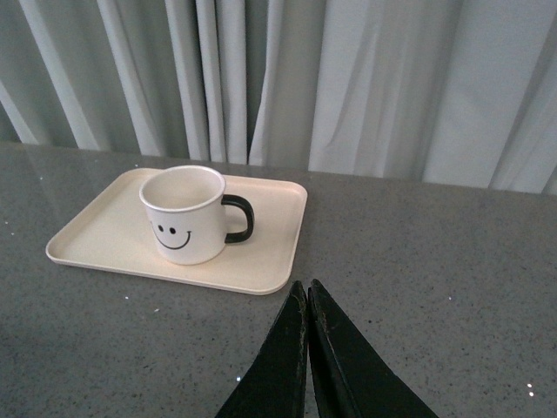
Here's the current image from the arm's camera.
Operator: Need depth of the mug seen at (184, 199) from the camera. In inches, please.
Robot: 16.9 inches, roughly.
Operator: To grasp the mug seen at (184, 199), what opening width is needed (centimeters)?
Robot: The mug seen at (184, 199): about 10.2 centimeters.
